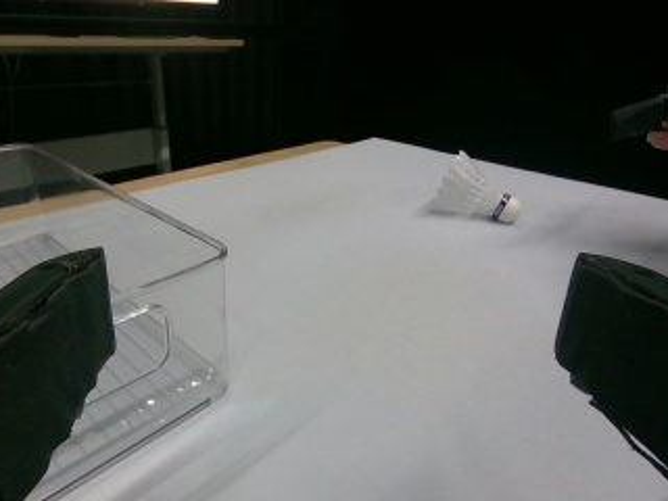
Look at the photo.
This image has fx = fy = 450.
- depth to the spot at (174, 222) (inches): 8.3
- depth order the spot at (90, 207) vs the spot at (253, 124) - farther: spot at (253, 124)
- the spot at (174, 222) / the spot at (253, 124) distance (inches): 82.3
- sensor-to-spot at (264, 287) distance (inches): 12.5
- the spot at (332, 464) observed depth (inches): 7.6
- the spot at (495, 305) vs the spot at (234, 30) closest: spot at (495, 305)
